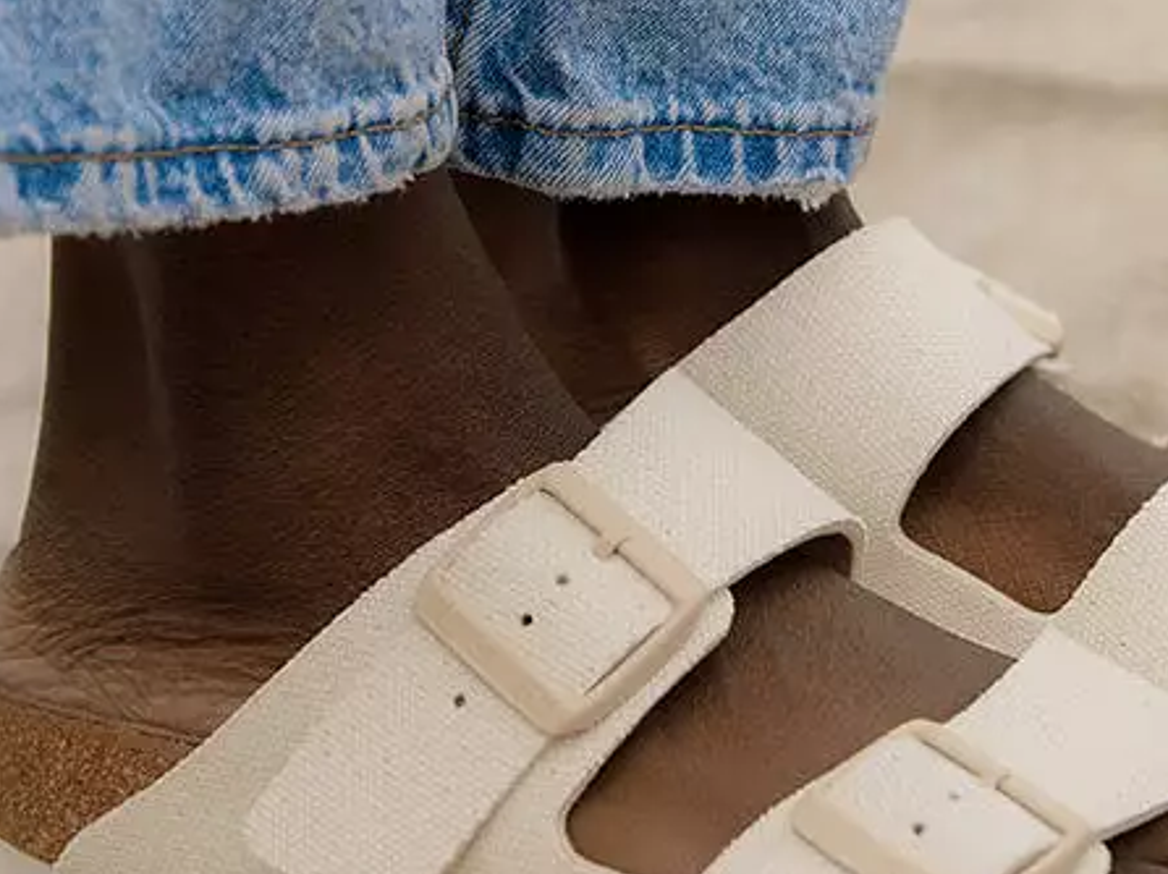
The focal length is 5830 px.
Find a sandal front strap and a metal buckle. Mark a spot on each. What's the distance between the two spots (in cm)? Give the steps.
Sandal front strap: pixel (925, 872), depth: about 90.2 cm
Metal buckle: pixel (506, 642), depth: about 93.4 cm
Offset in the image plane: about 7.3 cm
Depth offset = 93.4 - 90.2 = 3.2 cm
Straight-line distance = sqrt(offset in the image plane^2 + depth offset^2) = sqrt(7.3^2 + 3.2^2) = 8.0 cm
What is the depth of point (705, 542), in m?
0.945
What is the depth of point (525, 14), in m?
0.991
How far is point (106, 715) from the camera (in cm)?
96.7
